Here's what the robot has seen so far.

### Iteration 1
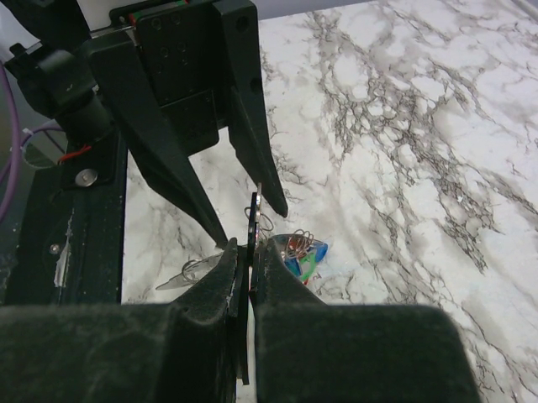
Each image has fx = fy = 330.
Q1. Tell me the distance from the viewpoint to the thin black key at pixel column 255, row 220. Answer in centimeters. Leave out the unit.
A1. 14.9

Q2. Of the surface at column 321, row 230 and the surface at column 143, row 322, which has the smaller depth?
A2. surface at column 143, row 322


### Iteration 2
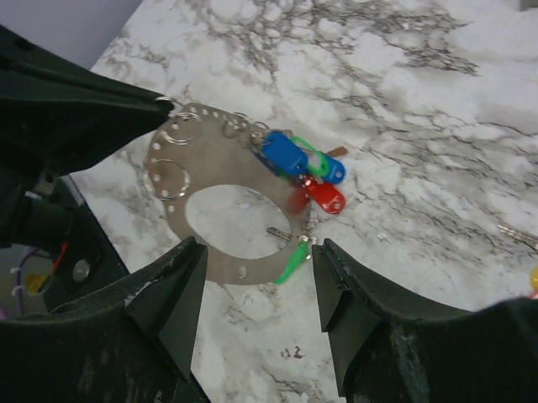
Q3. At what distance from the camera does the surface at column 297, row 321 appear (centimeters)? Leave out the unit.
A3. 28.5

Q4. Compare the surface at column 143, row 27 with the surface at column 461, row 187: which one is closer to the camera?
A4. surface at column 461, row 187

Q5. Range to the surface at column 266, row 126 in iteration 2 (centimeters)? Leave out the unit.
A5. 36.4

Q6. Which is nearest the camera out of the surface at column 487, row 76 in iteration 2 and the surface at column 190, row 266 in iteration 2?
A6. surface at column 190, row 266 in iteration 2

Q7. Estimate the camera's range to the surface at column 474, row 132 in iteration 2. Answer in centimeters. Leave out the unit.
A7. 26.8

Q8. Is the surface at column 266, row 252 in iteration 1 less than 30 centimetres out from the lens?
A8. Yep.

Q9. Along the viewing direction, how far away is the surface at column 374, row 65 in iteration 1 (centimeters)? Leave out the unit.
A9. 52.7

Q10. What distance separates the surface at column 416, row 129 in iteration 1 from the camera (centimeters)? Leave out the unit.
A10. 44.7

